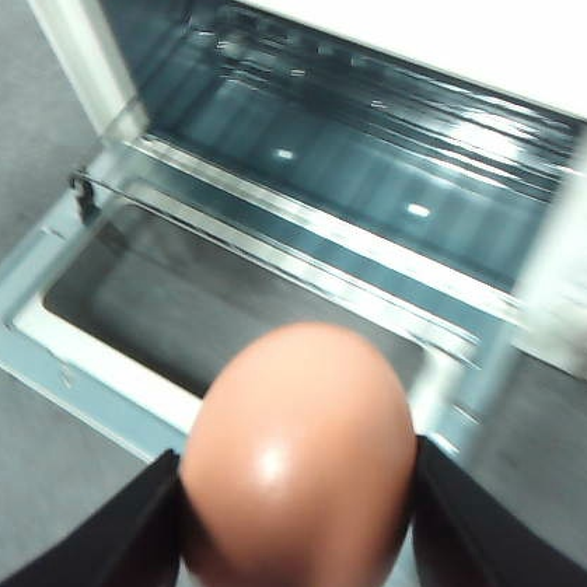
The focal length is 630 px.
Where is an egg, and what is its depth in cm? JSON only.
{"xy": [299, 495], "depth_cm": 9.6}
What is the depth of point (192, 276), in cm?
42.7
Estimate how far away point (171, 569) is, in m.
0.106
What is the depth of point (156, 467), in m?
0.109
